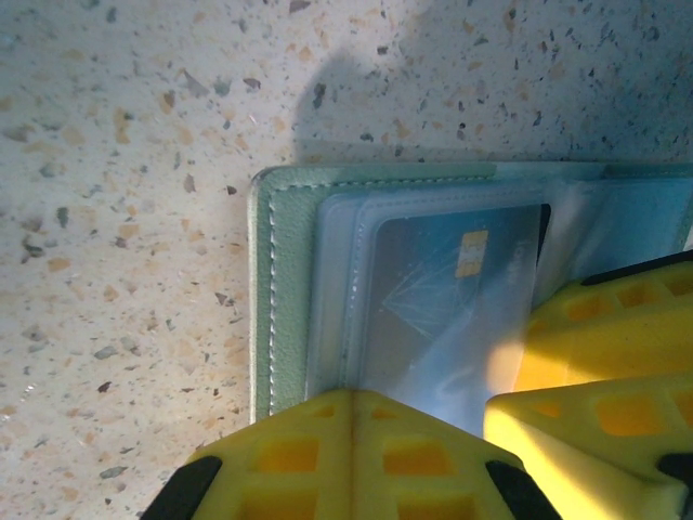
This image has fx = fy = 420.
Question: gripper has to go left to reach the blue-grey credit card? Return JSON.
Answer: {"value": false}

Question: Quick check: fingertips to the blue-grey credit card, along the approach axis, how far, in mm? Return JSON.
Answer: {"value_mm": 20}

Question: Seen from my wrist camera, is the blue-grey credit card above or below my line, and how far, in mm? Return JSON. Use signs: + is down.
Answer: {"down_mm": -25}

